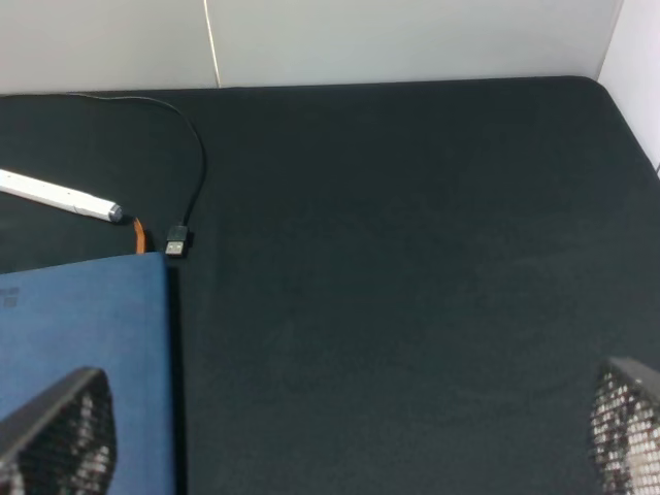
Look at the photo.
Which one's nearer, the spot at (85, 241) or the spot at (448, 114)? Answer: the spot at (85, 241)
How far is the spot at (109, 127) located from the spot at (301, 196) (metres)? Answer: 0.21 metres
How far away does the spot at (414, 129) sit from the point where this was shot (metres)? Answer: 0.57 metres
The spot at (85, 241) to the spot at (414, 129), how far (metres)? Answer: 0.30 metres
Work out how far the spot at (418, 124) is from the camera's viewpoint. [metres] Answer: 0.58 metres
How far off is the spot at (25, 249) from whoever took this picture (metres)? Answer: 0.47 metres
